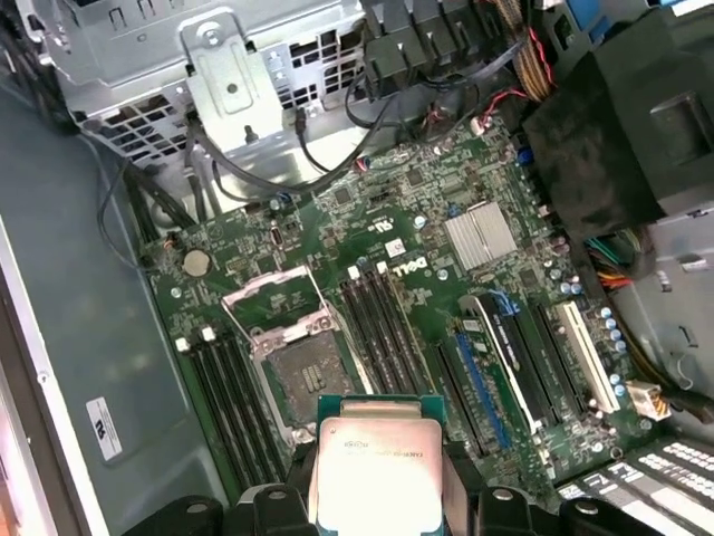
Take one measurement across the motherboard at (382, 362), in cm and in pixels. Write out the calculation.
Actual size ~ 30.4 cm
Endpoints: (204, 430), (582, 287)
Size in pixels = sqrt((582 - 204)**2 + (430 - 287)**2) = 404 px
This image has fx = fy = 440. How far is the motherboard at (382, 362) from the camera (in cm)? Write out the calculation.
Distance = focal length * actual size / size in pixels = 440 * 30.4 / 404 = 33.1 cm
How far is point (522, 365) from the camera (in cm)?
26.9
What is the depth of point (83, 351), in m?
0.229
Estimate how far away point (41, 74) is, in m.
0.263
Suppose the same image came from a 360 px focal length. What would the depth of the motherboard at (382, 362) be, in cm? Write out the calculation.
Distance = focal length * actual size / size in pixels = 360 * 30.4 / 404 = 27.1 cm
